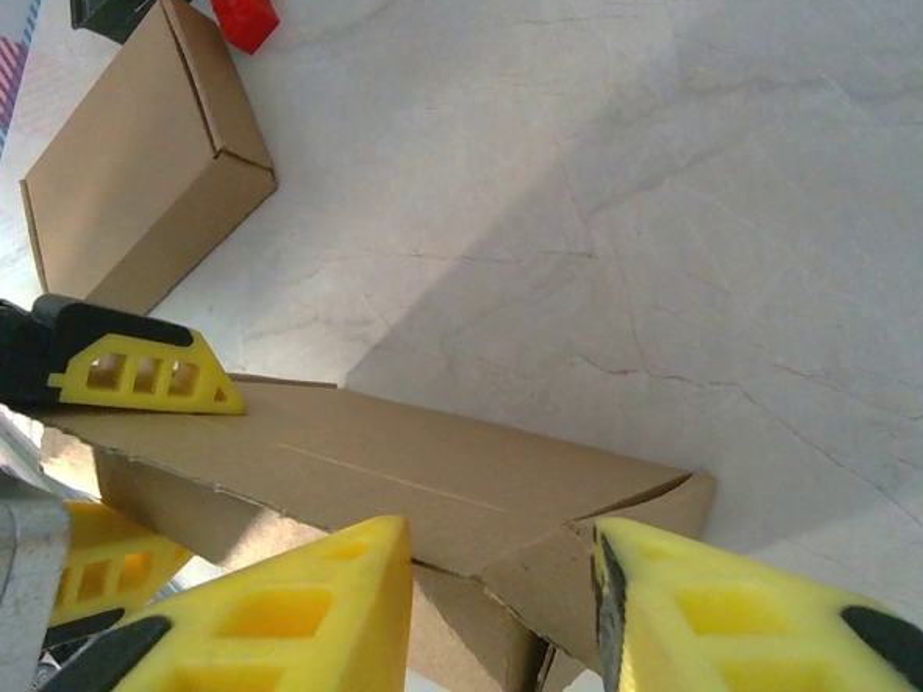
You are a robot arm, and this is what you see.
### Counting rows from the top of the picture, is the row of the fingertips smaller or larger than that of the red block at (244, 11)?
The row number is larger for the fingertips.

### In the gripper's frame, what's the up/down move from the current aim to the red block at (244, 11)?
Looks like 77 mm up.

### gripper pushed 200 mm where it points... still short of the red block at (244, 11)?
yep

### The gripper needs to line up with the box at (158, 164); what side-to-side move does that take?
Should be 212 mm left.

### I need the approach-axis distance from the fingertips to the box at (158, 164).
315 mm along the approach axis.

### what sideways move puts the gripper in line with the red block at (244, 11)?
That's 163 mm left.

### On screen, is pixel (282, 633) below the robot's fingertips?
Yep.

